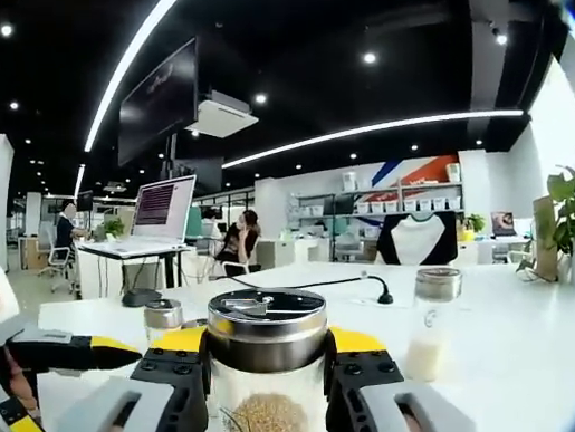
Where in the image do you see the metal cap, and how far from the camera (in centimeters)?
(267, 330), 7.7 centimeters

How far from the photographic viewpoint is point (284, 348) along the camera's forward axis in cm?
7.7

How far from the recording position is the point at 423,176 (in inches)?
174.00

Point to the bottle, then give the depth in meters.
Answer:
(268, 403), 0.075 meters

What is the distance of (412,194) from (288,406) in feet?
16.790

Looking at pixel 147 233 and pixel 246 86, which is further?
pixel 246 86

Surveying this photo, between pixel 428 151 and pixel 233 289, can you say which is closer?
pixel 233 289

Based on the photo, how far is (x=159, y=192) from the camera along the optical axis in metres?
0.810

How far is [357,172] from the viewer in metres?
5.365

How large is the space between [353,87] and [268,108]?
56.08 inches

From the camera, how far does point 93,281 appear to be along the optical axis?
1.426 metres

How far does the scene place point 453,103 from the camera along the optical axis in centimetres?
287.7

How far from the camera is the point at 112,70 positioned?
194.1 centimetres

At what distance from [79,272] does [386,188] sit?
17.438 ft

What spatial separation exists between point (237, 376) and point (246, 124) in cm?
352.3

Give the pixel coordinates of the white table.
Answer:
[516, 347]

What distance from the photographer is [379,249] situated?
47.56 inches

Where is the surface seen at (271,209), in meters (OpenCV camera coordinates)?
(-0.378, -0.163, 5.721)

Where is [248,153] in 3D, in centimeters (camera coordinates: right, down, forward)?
(-85.3, -139.5, 507.0)

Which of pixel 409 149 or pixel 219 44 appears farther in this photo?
pixel 409 149
